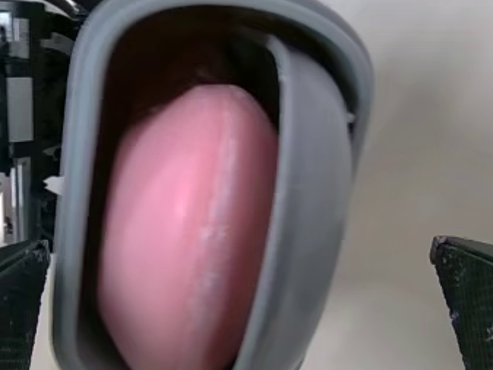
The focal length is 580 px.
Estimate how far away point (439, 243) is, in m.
0.097
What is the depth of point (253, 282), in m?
0.077
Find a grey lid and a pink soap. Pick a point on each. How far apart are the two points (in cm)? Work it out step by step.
Grey lid: at (321, 136), depth ≈ 7.7 cm
Pink soap: at (193, 176), depth ≈ 7.4 cm
Gap in the image plane ≈ 1.8 cm
Depth gap = 7.7 - 7.4 = 0.3 cm
Straight-line distance = √(gap in the image plane² + depth gap²) = √(1.8² + 0.3²) = 1.8 cm
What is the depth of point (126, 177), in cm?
8.6
